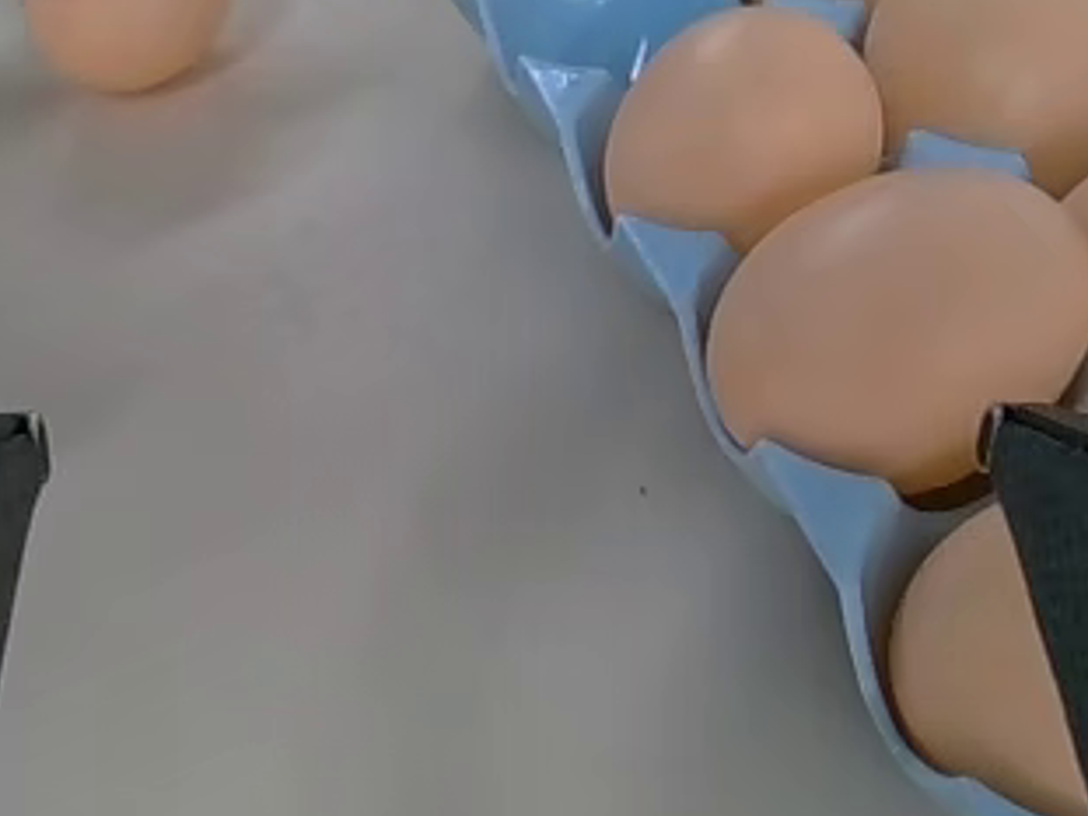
how wide would u say the egg seen at 918,299 is I'd put it at 4.4 cm.
The egg seen at 918,299 — depth? 17.2 cm.
